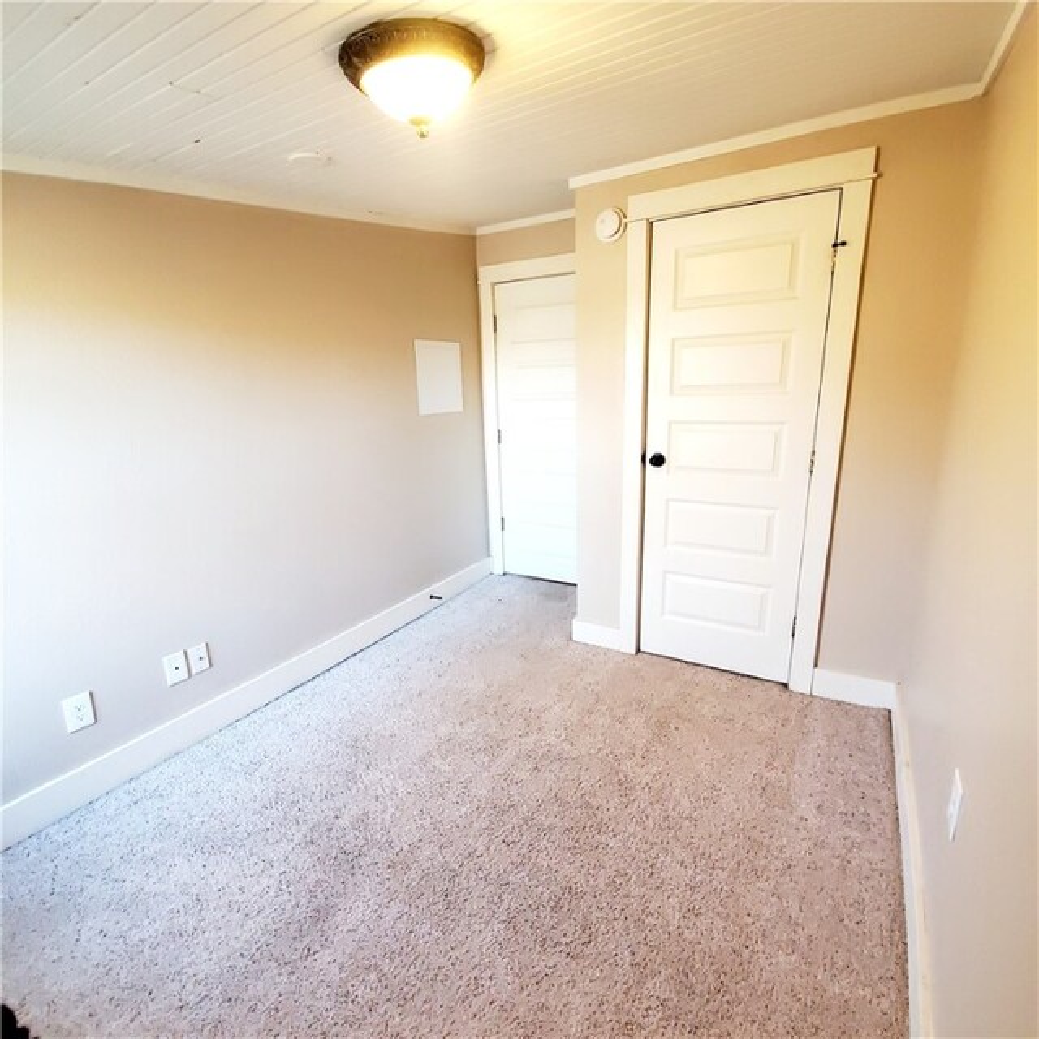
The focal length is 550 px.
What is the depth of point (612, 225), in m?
2.355
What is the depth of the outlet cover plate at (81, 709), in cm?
194.8
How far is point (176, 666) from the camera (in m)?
2.209
